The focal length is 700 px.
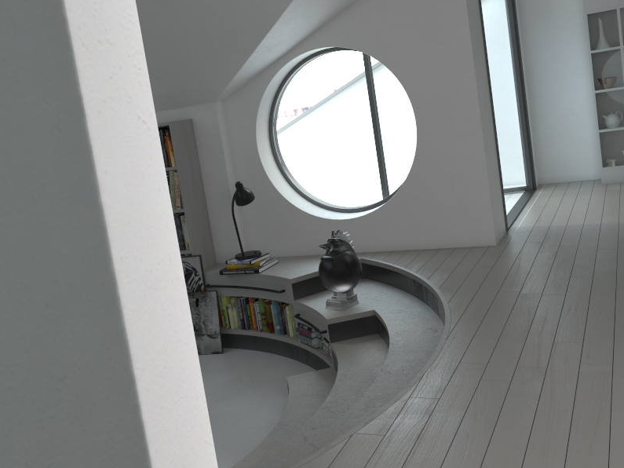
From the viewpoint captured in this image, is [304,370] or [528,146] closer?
[304,370]

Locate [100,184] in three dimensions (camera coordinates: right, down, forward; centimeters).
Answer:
(-29, -7, 95)

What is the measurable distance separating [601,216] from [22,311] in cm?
593

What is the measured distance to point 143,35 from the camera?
5250mm

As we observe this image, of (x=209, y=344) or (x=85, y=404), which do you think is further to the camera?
(x=209, y=344)

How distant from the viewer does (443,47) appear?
536 centimetres

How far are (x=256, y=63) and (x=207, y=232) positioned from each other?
1.63 meters

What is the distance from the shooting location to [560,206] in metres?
6.75

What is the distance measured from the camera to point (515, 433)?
2.62m

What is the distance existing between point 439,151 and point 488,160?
392 mm

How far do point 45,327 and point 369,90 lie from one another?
909 inches

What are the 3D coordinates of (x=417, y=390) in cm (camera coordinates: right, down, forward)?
(46, 68, 311)

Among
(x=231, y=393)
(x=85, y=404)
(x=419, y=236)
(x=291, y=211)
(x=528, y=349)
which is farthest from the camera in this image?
(x=291, y=211)

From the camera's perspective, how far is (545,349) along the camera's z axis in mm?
3353

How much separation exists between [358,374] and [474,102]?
2.35 m

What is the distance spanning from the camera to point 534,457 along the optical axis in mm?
2447

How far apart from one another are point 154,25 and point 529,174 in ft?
15.0

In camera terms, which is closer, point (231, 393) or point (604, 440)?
point (604, 440)

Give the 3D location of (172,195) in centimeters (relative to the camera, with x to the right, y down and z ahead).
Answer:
(-124, -34, 612)

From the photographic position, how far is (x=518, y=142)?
1140 inches

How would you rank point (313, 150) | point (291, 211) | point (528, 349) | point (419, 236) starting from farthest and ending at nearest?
point (313, 150) → point (291, 211) → point (419, 236) → point (528, 349)

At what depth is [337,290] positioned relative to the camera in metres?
5.05

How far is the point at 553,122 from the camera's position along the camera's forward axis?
316 inches
